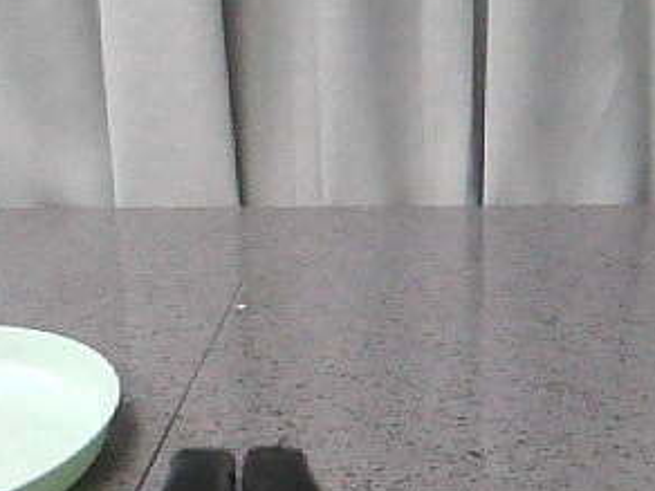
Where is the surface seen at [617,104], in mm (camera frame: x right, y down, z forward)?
(196, -96, 774)

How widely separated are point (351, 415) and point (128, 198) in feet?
1.267

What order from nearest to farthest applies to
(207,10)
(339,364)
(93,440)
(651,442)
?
(93,440)
(651,442)
(339,364)
(207,10)

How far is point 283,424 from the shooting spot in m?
0.459

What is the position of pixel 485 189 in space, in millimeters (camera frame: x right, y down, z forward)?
(109, -39, 783)

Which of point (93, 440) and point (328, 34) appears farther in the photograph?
point (328, 34)

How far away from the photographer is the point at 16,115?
796mm

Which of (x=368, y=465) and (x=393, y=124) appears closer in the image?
(x=368, y=465)

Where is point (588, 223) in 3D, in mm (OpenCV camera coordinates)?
(167, -15, 733)

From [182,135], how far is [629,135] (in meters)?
0.308

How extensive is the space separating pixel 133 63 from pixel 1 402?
0.360 meters

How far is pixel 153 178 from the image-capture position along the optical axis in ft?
2.612

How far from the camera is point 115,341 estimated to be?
0.549 meters

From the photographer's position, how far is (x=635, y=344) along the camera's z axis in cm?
53.7

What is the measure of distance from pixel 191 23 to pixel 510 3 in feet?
0.699

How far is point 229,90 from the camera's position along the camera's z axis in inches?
30.81

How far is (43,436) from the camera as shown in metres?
0.441

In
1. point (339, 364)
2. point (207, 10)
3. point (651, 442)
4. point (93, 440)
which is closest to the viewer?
point (93, 440)

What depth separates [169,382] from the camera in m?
0.501

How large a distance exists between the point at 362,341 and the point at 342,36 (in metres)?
0.285

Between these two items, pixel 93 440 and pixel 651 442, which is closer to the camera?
pixel 93 440

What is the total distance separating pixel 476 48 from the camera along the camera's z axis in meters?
0.773
